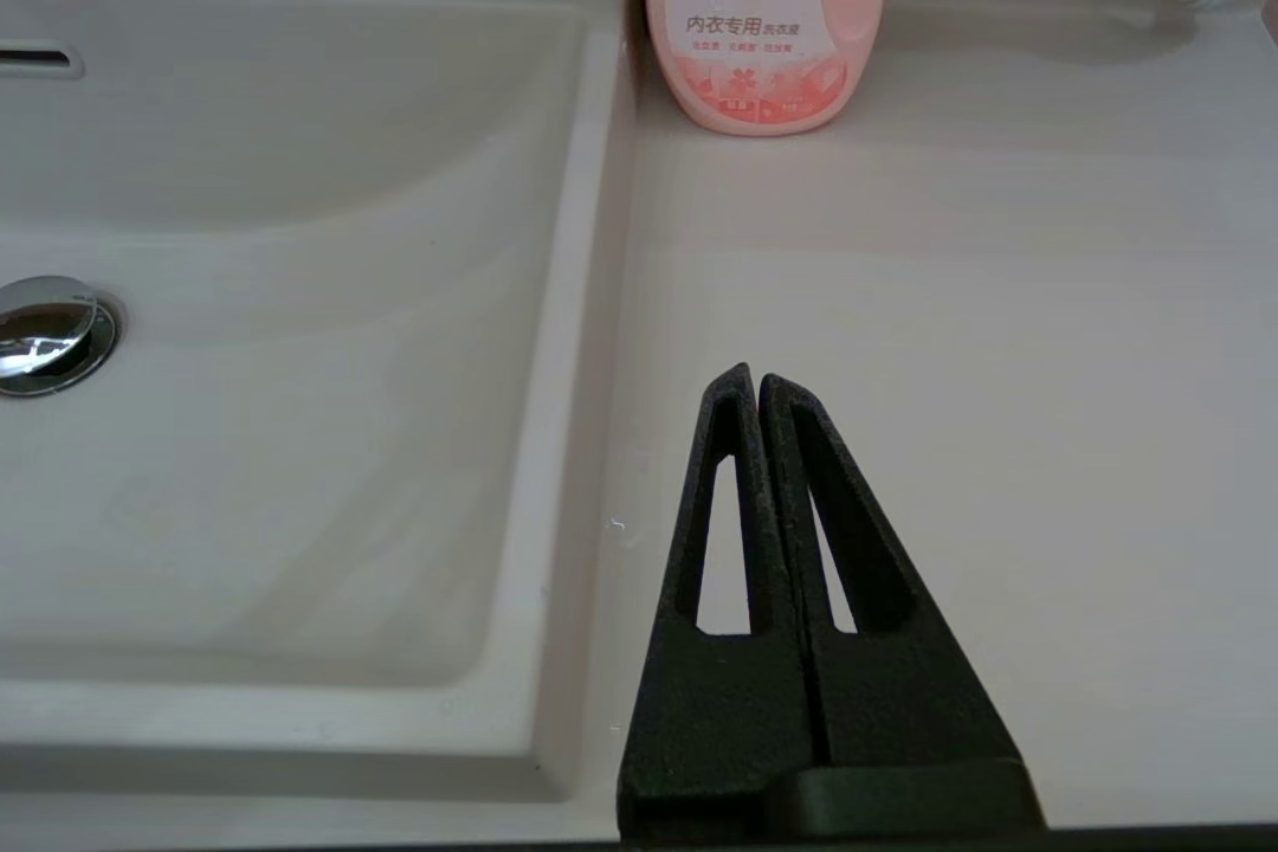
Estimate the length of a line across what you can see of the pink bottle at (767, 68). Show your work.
Actual size ≈ 9.8 cm
Endpoints: (660, 68), (864, 68)
Size in pixels = 864 − 660 = 204 px
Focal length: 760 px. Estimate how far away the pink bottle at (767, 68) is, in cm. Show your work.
Distance = focal length × actual size / size in pixels = 760 × 9.8 / 204 = 36.5 cm
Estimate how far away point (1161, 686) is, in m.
0.253
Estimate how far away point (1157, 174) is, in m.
0.377
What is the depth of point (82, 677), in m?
0.292
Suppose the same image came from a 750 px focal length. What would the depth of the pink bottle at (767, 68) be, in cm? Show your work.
Distance = focal length × actual size / size in pixels = 750 × 9.8 / 204 = 36.0 cm
